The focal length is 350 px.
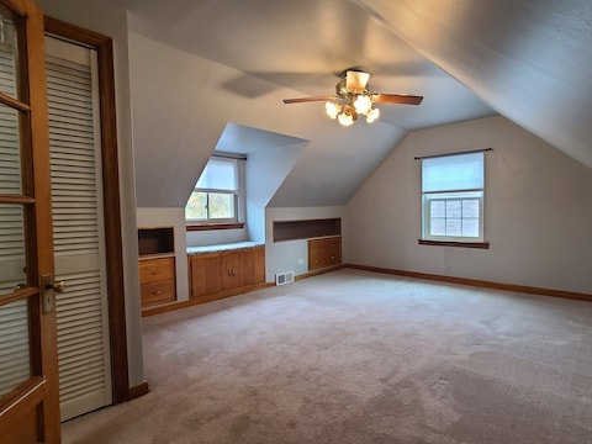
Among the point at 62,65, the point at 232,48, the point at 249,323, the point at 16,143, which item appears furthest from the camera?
the point at 249,323

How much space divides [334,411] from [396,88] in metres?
2.98

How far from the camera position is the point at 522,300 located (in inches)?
159

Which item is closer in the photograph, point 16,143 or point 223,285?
point 16,143

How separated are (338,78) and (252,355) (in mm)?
2620

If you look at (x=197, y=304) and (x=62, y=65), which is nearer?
(x=62, y=65)

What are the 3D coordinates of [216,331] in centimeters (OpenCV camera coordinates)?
(-76, 108, 355)

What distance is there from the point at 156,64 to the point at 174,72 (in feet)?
0.52

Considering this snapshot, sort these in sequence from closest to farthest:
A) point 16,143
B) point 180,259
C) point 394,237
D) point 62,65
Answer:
point 16,143 → point 62,65 → point 180,259 → point 394,237

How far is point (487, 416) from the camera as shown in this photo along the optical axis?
1.91m

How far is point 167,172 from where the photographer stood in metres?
3.87

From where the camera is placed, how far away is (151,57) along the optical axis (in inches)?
113

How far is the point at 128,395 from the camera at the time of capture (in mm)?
2356

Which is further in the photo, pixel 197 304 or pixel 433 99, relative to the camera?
pixel 197 304

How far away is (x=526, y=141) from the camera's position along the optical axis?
427cm

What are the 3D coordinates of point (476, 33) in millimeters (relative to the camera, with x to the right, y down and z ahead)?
(649, -674, 1182)

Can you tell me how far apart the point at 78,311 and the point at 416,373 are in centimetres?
222

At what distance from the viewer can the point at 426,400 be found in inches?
83.2

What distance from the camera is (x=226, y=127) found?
13.2 feet

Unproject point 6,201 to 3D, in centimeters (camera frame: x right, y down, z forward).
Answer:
(-93, -7, 125)

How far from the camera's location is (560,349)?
266 cm

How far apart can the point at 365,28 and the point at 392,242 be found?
13.4 ft

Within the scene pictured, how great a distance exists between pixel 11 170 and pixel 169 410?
160cm
